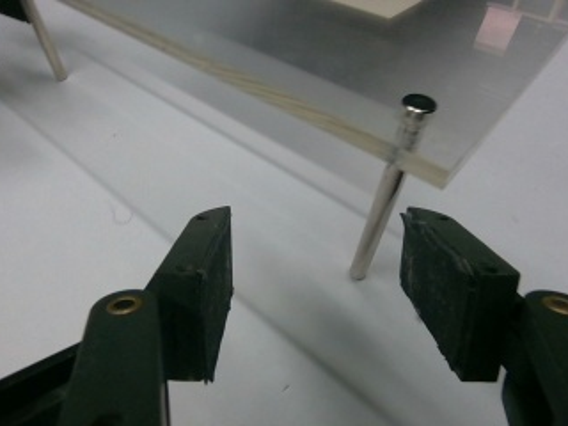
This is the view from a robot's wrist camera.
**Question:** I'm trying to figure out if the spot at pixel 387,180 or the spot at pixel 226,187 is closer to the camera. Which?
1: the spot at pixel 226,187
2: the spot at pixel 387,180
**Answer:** 2

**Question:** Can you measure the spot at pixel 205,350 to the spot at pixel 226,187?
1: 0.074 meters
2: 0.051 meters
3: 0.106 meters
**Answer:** 3

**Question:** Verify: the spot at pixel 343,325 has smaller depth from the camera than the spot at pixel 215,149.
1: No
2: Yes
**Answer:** 2

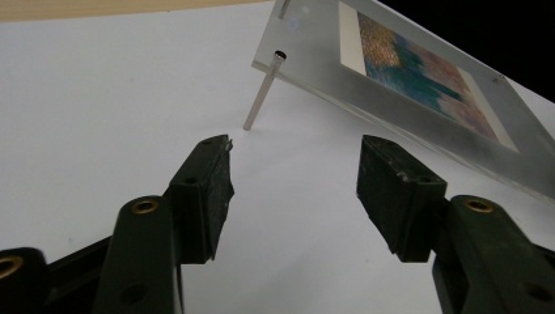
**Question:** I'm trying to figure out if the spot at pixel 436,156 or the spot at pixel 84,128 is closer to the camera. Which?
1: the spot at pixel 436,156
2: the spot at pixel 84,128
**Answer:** 2

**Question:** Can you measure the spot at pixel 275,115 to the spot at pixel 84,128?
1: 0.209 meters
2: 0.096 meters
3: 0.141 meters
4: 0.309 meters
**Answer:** 3

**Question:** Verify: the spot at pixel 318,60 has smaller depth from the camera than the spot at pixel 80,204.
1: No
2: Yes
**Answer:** 1

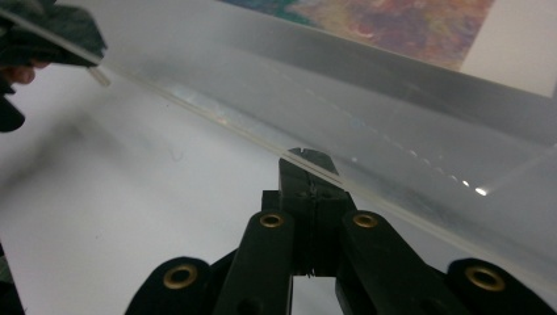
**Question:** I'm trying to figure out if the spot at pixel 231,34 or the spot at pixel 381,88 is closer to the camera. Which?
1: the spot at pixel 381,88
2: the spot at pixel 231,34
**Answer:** 1

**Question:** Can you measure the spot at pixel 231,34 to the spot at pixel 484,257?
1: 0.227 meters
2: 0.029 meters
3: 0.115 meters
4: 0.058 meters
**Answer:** 1

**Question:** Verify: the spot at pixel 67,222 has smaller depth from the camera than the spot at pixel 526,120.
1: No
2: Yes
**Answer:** 1

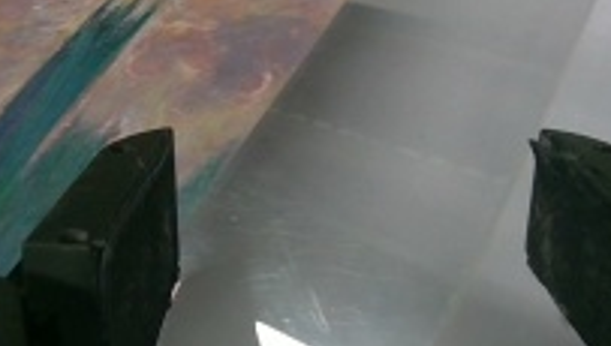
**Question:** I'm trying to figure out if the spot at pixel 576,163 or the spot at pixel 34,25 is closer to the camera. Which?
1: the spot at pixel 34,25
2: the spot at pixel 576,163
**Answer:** 2

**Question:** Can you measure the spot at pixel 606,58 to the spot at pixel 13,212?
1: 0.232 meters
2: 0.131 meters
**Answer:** 2

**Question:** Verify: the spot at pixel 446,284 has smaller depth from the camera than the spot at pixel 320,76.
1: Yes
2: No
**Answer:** 1

